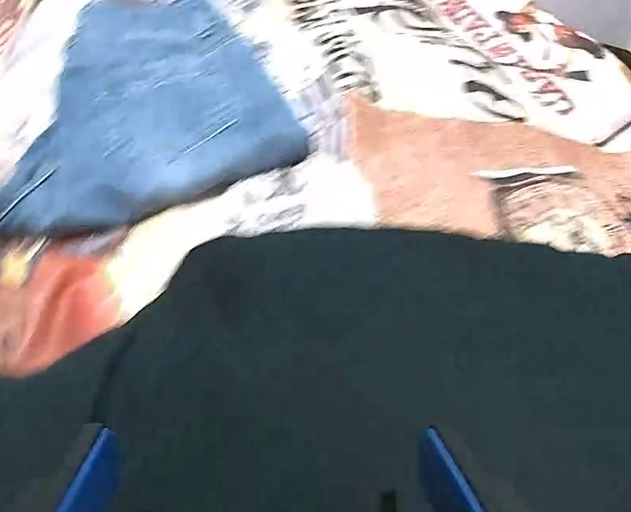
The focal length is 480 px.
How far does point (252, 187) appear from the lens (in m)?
0.330

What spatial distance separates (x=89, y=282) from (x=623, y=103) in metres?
0.566

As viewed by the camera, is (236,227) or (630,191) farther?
(630,191)

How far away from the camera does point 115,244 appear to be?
1.051ft

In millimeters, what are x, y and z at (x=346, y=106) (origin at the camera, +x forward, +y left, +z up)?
(347, -24, 111)

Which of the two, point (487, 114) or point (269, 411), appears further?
point (487, 114)

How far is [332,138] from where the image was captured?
1.082ft

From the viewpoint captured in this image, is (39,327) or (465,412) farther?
(39,327)

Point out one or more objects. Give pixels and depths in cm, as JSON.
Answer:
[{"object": "folded blue denim garment", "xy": [164, 107], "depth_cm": 38.5}]

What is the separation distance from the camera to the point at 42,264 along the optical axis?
0.278 meters

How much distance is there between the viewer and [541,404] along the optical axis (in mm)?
188

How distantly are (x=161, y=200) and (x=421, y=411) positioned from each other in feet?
0.770

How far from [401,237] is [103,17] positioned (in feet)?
1.354

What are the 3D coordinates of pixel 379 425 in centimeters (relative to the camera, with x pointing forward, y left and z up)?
(17.5, -2.5, -6.4)

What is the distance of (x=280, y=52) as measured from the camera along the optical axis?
44.9cm

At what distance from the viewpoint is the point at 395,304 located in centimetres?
21.3

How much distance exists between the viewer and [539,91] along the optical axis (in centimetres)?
46.7

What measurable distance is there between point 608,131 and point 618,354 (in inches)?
13.26
